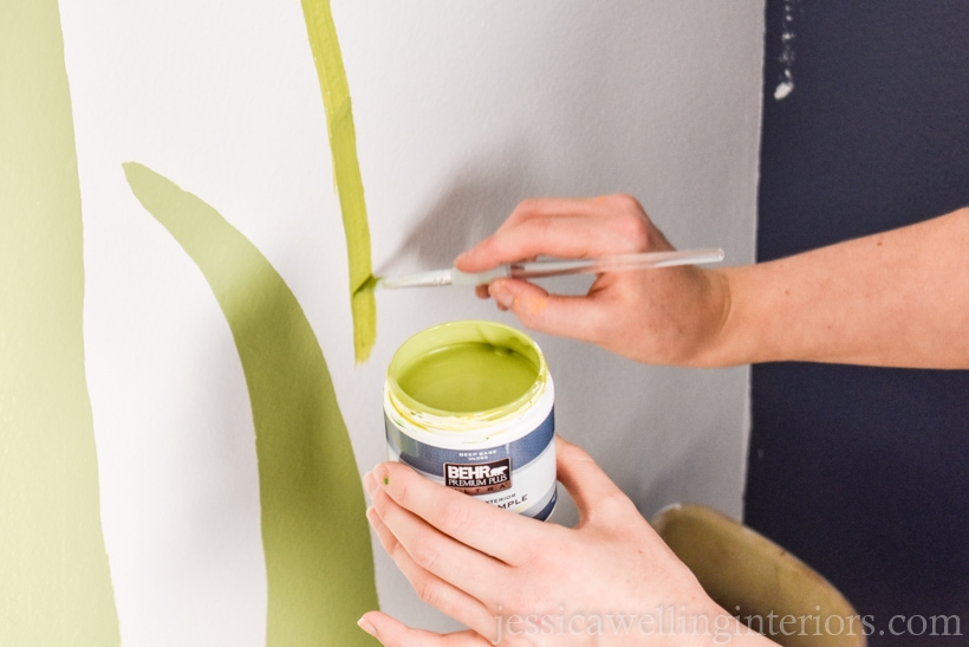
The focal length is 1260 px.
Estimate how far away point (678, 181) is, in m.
0.826
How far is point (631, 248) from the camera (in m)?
0.636
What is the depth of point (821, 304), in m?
0.735
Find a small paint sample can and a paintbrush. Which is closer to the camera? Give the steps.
Small paint sample can: at (476, 413), depth ≈ 51.8 cm
Paintbrush: at (546, 270), depth ≈ 60.6 cm
Compare the depths: 51.8 < 60.6
Closer to the camera: small paint sample can
